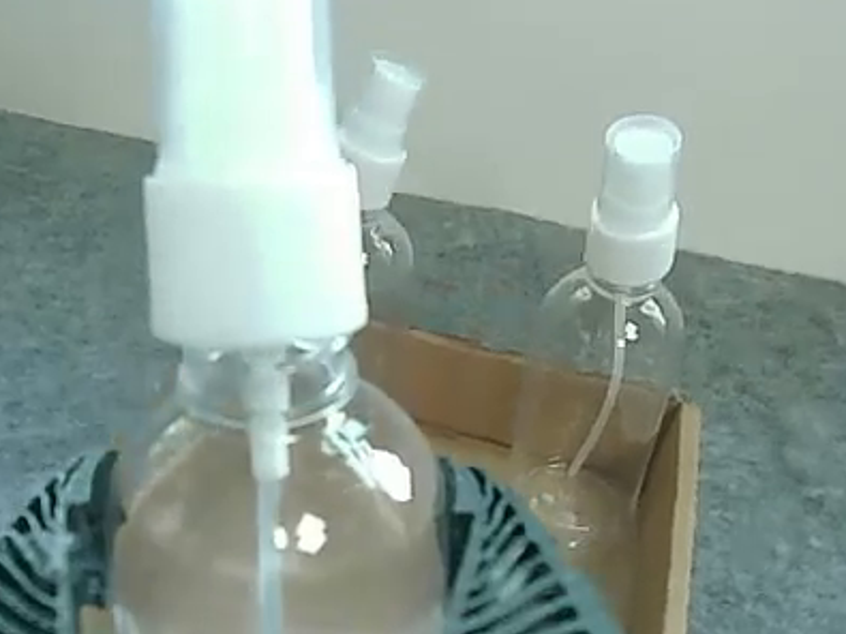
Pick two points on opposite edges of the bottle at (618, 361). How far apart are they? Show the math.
Actual size ~ 4.2 cm
Opposite edges: (532, 342), (680, 375)
Size in pixels = sqrt((680 - 532)**2 + (375 - 342)**2) = 152 px
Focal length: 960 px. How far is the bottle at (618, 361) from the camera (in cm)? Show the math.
Depth = focal length * actual size / size in pixels = 960 * 4.2 / 152 = 26.5 cm
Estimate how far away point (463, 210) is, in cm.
47.0
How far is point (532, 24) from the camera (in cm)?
42.4
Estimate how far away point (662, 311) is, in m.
0.262
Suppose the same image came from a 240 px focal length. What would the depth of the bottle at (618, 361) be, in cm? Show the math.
Depth = focal length * actual size / size in pixels = 240 * 4.2 / 152 = 6.6 cm
